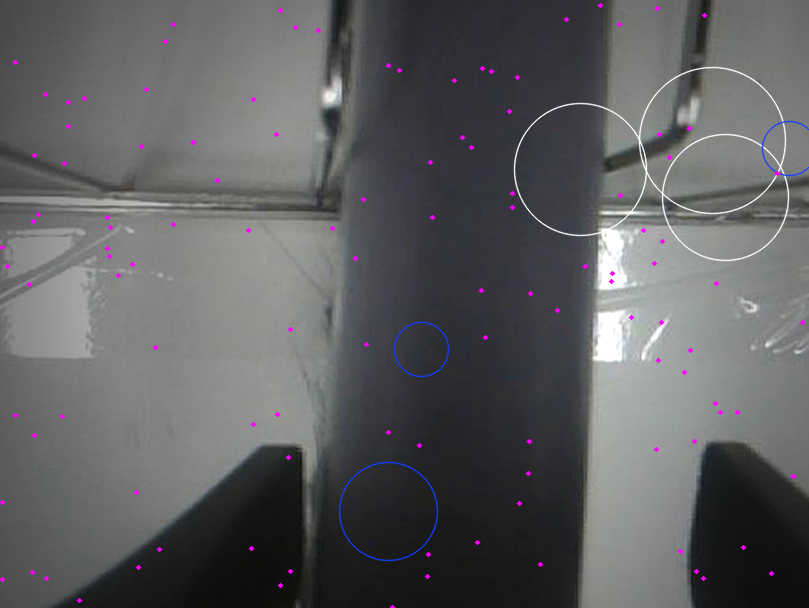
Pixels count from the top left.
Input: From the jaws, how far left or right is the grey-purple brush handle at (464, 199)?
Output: 0.004 m left to line up with the grey-purple brush handle at (464, 199).
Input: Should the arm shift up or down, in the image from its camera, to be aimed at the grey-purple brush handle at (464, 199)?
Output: Should be up.
